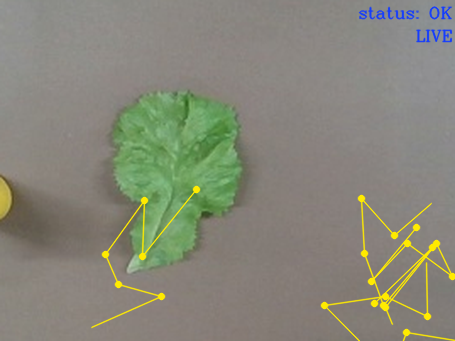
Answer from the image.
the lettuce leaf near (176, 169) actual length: 0.149 m
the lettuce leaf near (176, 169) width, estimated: 0.105 m
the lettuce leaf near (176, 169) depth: 0.568 m
